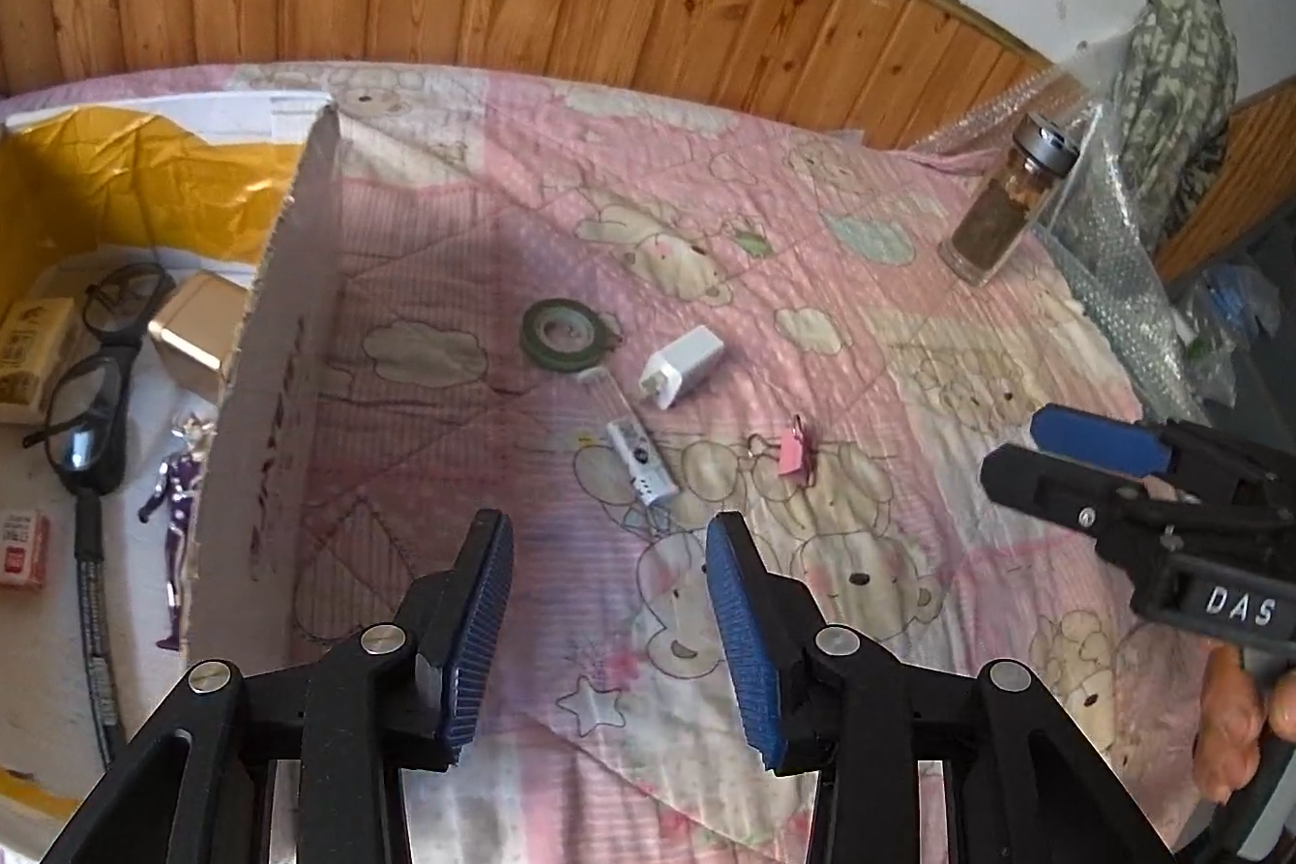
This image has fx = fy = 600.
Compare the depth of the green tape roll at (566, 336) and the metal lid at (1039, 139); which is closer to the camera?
The green tape roll, by the look of it.
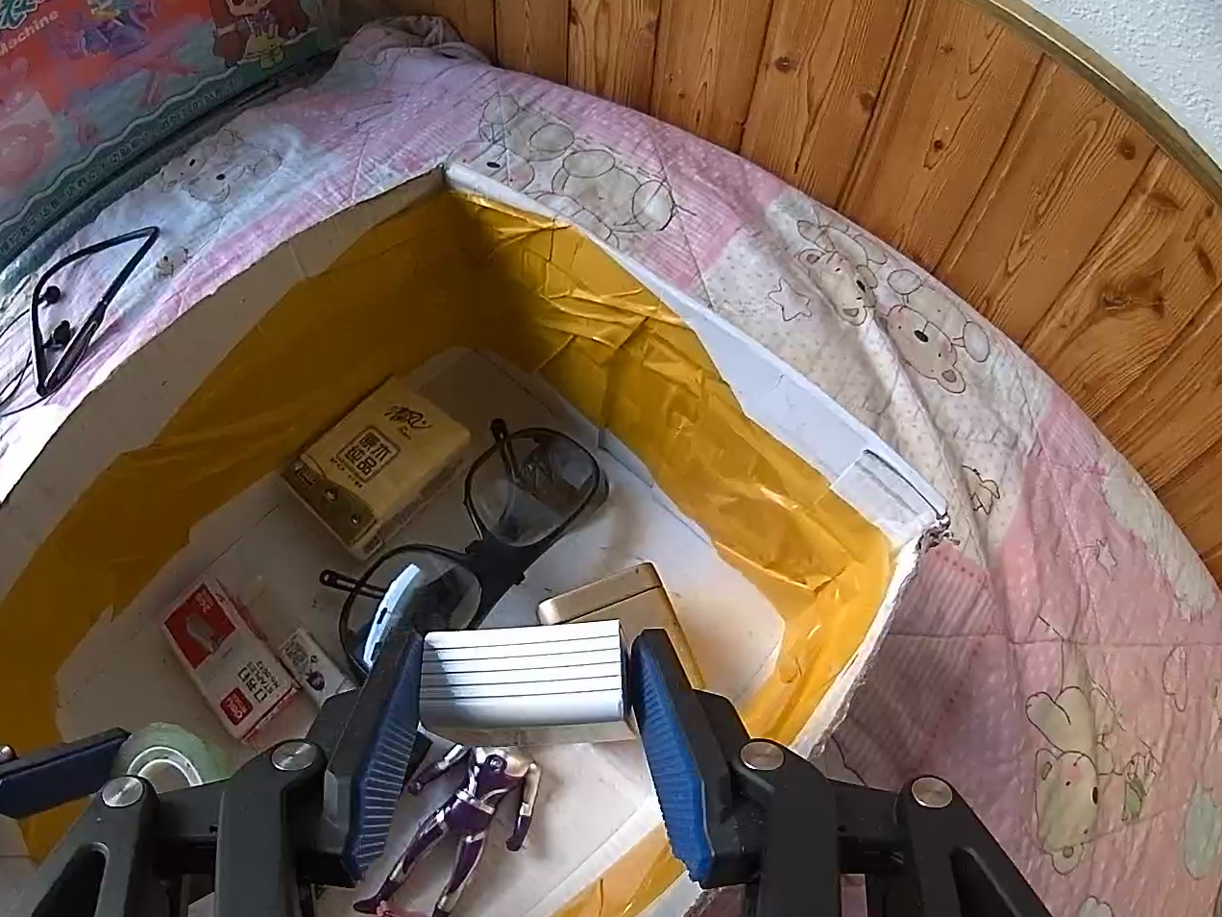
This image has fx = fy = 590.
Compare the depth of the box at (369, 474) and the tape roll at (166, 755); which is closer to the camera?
The tape roll, by the look of it.
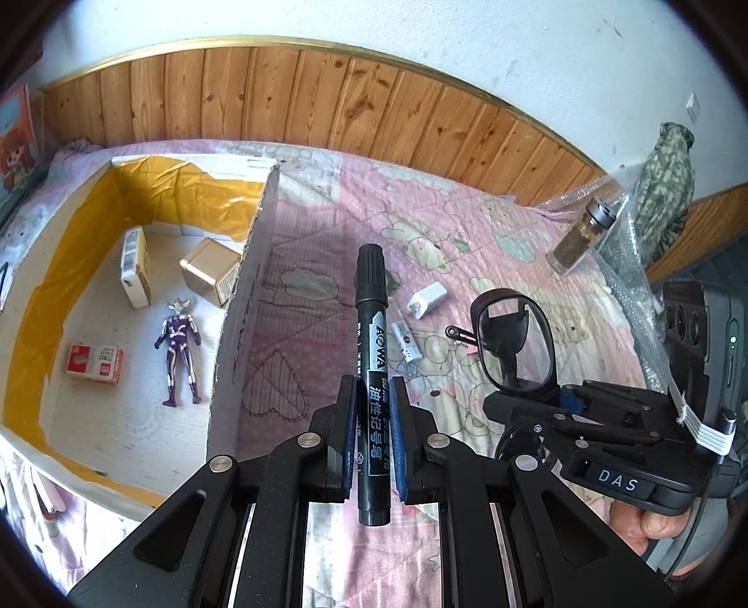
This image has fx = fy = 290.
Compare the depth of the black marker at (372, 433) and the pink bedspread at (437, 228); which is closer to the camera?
The black marker, by the look of it.
